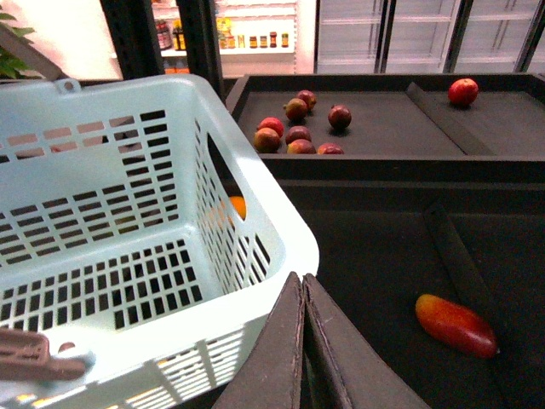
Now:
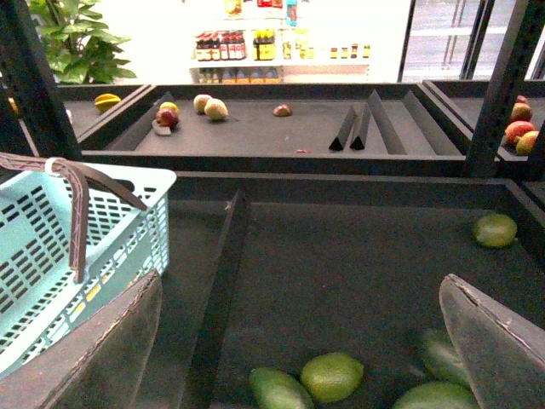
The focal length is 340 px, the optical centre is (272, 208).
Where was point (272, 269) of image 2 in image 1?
hidden
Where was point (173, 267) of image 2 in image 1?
hidden
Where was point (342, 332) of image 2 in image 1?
hidden
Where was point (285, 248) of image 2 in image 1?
hidden
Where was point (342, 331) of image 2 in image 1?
hidden
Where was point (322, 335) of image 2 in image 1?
hidden
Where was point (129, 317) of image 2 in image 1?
on the gripper
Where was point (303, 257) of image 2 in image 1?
hidden
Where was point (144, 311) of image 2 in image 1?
on the gripper
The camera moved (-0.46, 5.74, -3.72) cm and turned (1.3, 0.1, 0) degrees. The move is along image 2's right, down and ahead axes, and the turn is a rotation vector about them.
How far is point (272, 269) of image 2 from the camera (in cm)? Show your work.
Match in image 1: hidden, so can't triangulate
Depth ≈ 65.7 cm
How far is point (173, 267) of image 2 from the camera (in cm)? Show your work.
Match in image 1: hidden, so can't triangulate
Depth ≈ 66.3 cm
